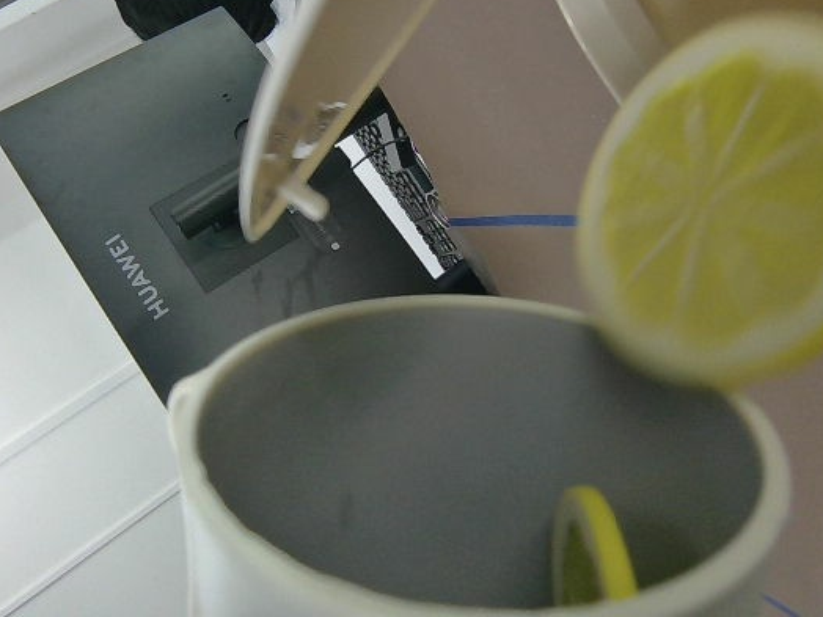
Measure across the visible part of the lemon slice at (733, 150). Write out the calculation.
True size ≈ 6.8 cm
Edge pixels: (733, 21), (733, 388)
Apparent size = 388 − 21 = 367 px
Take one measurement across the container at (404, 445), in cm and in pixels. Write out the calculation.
True size ≈ 9.5 cm
Edge pixels: (176, 456), (786, 456)
Apparent size = 786 − 176 = 610 px
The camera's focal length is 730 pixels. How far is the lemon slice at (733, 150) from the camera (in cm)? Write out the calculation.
Distance from the camera = focal length × true size ÷ apparent size = 730 × 6.8 ÷ 367 = 13.5 cm
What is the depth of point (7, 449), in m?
2.36
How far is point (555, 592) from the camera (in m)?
0.14
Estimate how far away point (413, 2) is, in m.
0.18
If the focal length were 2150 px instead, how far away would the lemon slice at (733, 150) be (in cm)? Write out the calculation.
Distance from the camera = focal length × true size ÷ apparent size = 2150 × 6.8 ÷ 367 = 39.8 cm
